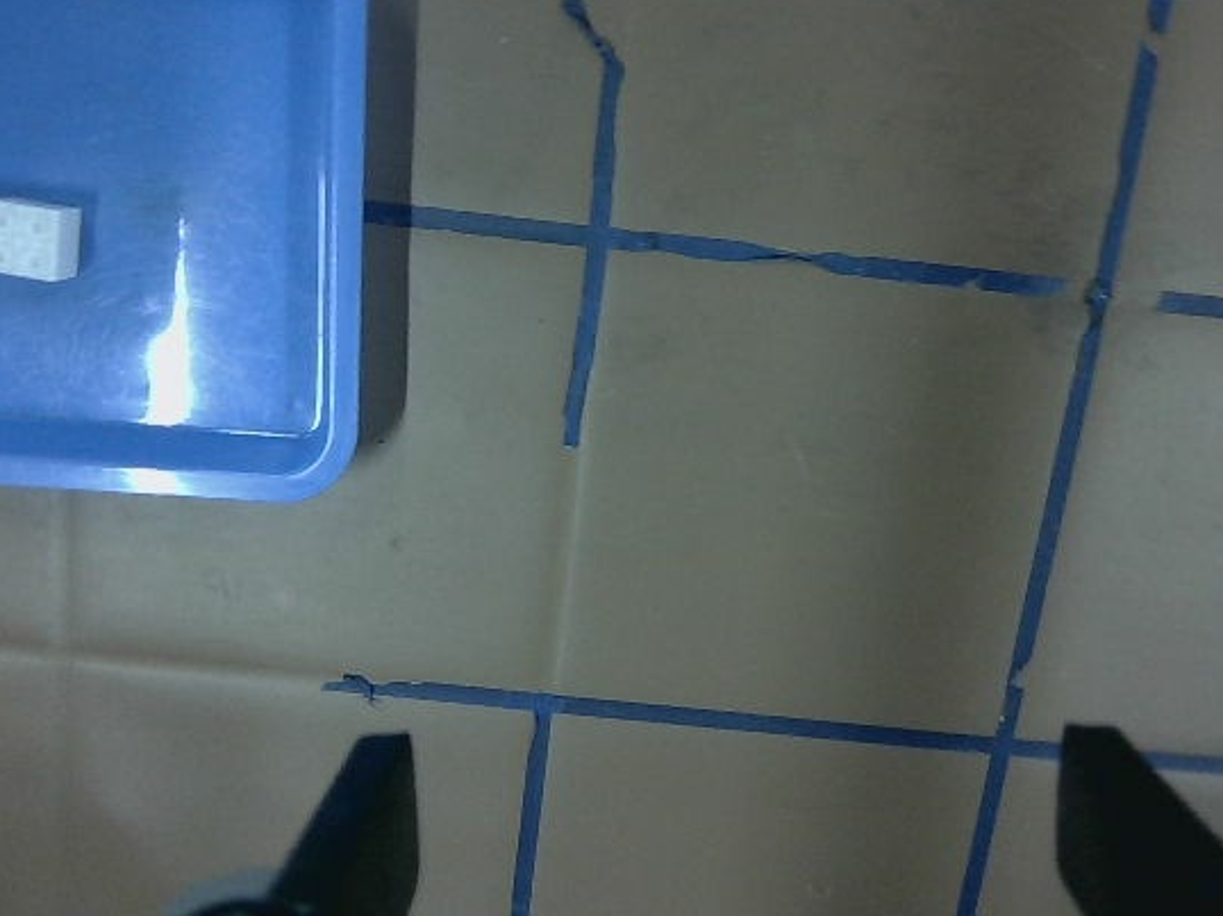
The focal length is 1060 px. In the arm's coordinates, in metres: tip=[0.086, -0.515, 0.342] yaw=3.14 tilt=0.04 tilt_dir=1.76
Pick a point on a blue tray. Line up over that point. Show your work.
Blue tray: at (144, 42)
Spot straight below the gripper: (673, 380)
Gap right in the image ≈ -0.233 m
Gap up in the image ≈ 0.162 m
Image right, in the arm's axes = (cos(yaw), sin(yaw)) = (cos(3.14), sin(3.14)) = (-1.000, 0.002)
Image up, in the arm's axes = (-sin(yaw), cos(yaw)) = (-0.002, -1.000)
Move = gap right × image right + gap up × image up = -0.233 × (-1.000, 0.002) + 0.162 × (-0.002, -1.000) = (0.233, -0.162) m
Target = tip + move = (0.086, -0.515) + (0.233, -0.162) = (0.319, -0.677) m
Distance to move = √(0.233² + (-0.162)²) = 0.284 m
Already lined up (within 0.02 m)? 0.284 ≥ 0.02, so no
